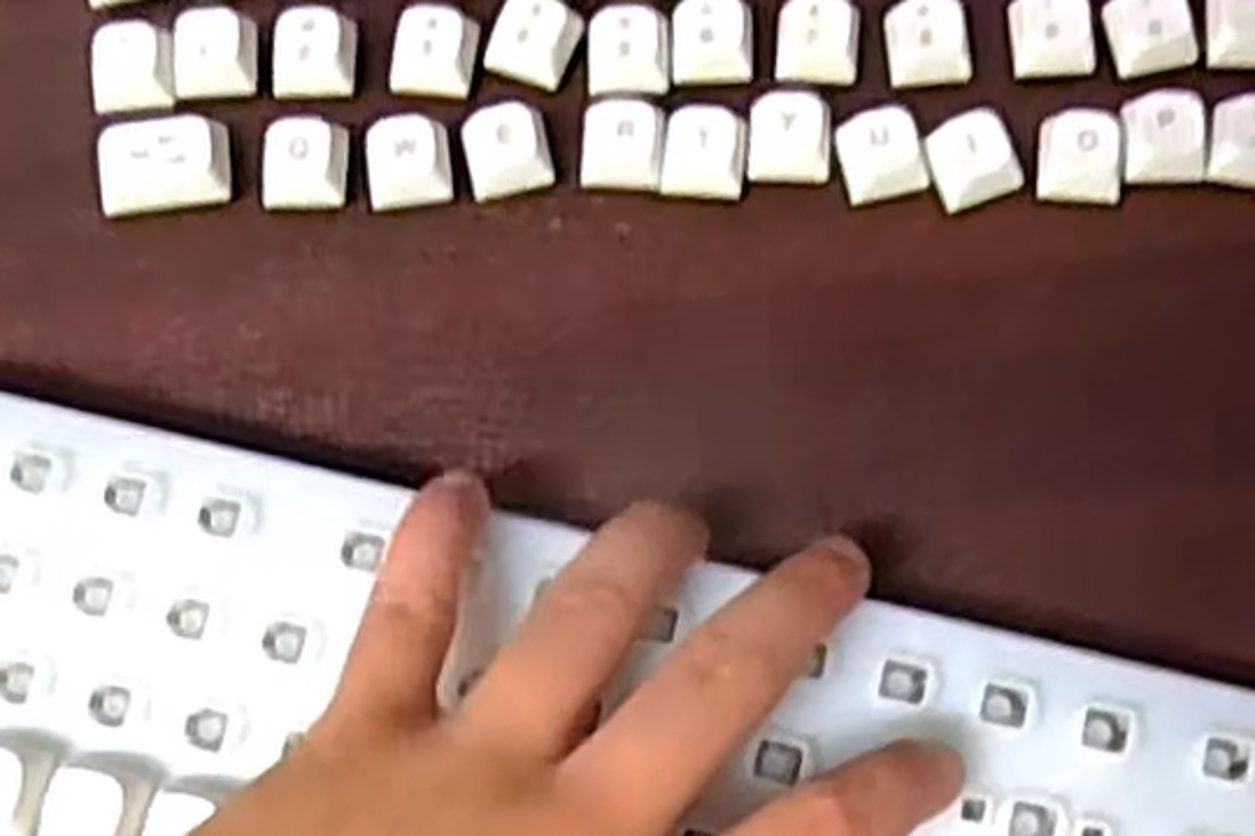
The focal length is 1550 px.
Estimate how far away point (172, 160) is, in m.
0.329
